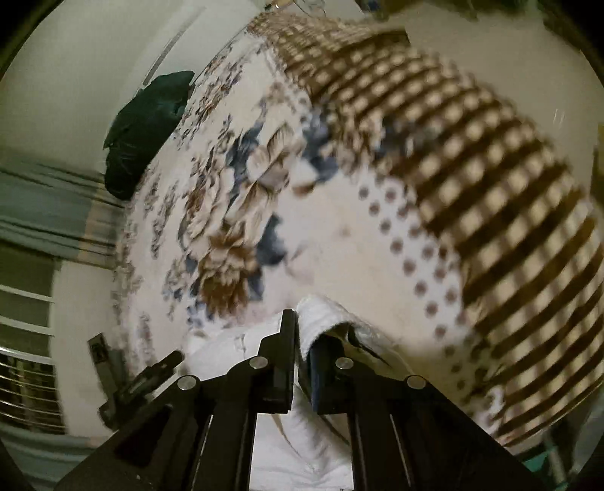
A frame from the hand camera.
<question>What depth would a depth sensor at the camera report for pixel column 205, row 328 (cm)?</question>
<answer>37.5</answer>
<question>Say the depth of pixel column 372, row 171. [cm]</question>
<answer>22.3</answer>
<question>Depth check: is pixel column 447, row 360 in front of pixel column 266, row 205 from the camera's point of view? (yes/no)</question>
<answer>yes</answer>
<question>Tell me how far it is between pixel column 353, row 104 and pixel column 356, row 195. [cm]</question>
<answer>13.9</answer>
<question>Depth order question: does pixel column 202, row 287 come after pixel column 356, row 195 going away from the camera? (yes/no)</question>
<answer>yes</answer>
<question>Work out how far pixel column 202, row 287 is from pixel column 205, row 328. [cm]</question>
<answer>7.6</answer>
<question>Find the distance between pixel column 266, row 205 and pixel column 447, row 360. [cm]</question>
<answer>28.6</answer>
